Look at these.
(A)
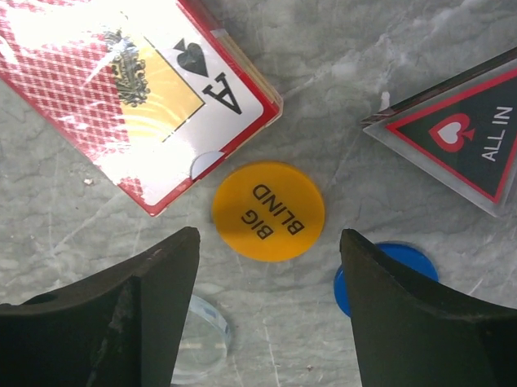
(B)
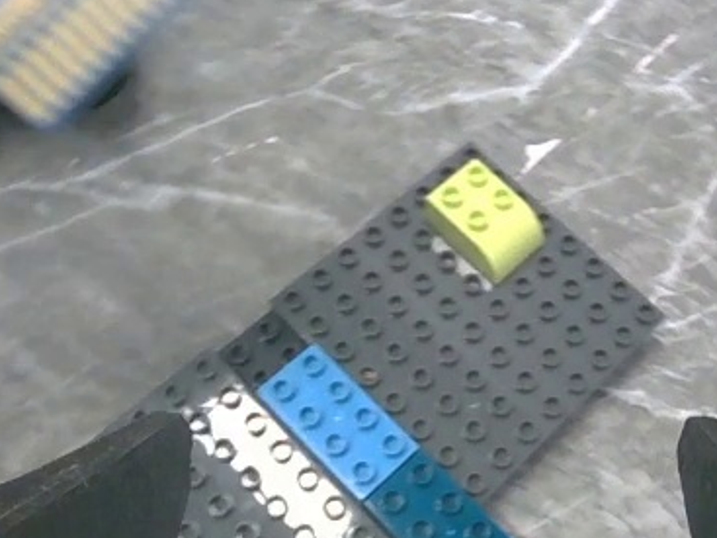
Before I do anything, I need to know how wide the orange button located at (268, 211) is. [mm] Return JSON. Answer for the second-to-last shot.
{"answer_mm": 49}

